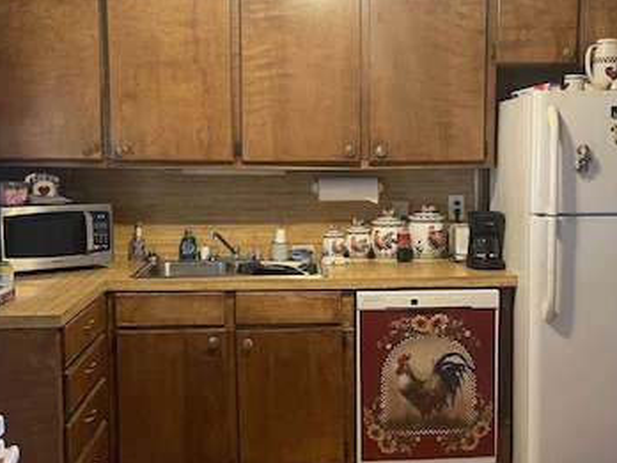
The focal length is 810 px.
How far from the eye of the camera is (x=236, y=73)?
3.39 m

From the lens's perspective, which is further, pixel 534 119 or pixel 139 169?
pixel 139 169

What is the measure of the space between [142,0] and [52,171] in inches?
35.9

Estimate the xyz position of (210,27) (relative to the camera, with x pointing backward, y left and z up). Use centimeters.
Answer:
(-336, 40, 83)

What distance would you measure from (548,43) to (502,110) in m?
0.35

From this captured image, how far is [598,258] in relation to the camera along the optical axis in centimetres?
303

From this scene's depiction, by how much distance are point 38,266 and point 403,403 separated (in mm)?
1560

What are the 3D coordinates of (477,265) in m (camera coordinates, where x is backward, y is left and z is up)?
(-3.39, -0.71, -0.14)

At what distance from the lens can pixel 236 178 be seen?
3792mm

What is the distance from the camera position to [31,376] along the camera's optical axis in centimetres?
258

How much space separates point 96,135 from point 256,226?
836mm

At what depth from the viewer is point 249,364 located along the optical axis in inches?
127

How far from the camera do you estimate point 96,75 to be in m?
3.37

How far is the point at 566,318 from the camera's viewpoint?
120 inches

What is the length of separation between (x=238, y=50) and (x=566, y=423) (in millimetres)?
1981

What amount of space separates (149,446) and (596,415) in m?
1.75

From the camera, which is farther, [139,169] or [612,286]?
[139,169]

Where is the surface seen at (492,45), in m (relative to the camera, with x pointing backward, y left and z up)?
(-3.42, -0.78, 0.79)

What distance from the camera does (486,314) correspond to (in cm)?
324

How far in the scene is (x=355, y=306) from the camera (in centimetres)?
323
